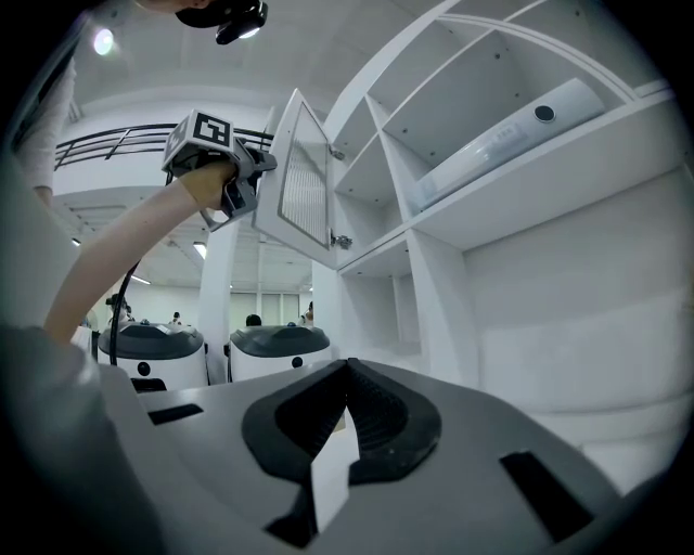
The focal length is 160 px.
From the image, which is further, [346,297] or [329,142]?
[329,142]

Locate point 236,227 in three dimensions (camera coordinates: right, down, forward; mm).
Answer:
(-1063, -505, 1370)

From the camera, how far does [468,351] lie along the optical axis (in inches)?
11.40

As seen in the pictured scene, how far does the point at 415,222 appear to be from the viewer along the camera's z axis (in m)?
0.257

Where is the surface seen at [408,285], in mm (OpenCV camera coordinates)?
(205, 21, 532)

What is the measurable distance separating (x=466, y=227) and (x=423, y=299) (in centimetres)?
16.6

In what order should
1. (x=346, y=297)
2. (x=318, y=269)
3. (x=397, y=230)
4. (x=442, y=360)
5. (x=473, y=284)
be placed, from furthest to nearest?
(x=318, y=269)
(x=346, y=297)
(x=473, y=284)
(x=397, y=230)
(x=442, y=360)

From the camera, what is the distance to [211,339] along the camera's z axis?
40.82 inches

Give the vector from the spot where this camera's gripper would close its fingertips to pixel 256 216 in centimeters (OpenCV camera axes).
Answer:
(-14.0, -15.5, 13.0)

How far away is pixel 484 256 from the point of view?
33.1cm

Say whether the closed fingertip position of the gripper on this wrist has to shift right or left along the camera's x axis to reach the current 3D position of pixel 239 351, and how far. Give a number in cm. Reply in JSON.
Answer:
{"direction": "left", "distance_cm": 47.4}

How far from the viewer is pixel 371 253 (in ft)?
1.187

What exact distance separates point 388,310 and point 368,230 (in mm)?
306

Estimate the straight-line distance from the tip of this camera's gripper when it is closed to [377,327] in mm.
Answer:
429

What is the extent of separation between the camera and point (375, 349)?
46.6cm

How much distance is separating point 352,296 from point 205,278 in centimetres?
133.2

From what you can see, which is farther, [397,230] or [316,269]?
[316,269]

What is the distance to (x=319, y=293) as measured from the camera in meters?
1.296

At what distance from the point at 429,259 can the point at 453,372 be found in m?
0.212

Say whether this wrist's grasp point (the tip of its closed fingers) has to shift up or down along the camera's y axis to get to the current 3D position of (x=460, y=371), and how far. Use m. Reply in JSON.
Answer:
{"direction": "down", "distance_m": 0.126}

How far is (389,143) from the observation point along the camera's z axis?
0.329 metres

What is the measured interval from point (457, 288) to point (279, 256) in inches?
139.10

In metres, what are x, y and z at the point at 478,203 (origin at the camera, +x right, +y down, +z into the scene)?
(0.193, -0.112, 0.191)

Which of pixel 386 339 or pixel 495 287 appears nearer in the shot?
pixel 495 287

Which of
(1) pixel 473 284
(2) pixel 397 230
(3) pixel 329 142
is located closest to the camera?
(2) pixel 397 230

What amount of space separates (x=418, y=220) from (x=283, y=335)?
27.65 inches

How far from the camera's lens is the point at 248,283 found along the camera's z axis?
404.4 cm
